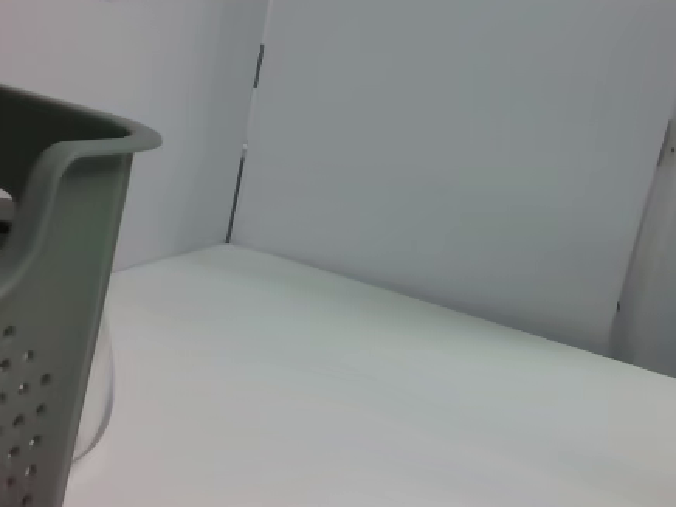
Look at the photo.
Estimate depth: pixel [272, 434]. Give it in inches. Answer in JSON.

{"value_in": 22.5}

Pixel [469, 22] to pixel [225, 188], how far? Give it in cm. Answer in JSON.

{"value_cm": 29.3}

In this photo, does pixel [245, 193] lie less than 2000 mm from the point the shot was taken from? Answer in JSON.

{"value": true}

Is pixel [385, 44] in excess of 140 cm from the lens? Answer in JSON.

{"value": false}

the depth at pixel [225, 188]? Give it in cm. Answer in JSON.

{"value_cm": 96.4}

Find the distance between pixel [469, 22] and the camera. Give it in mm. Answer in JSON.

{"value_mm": 883}

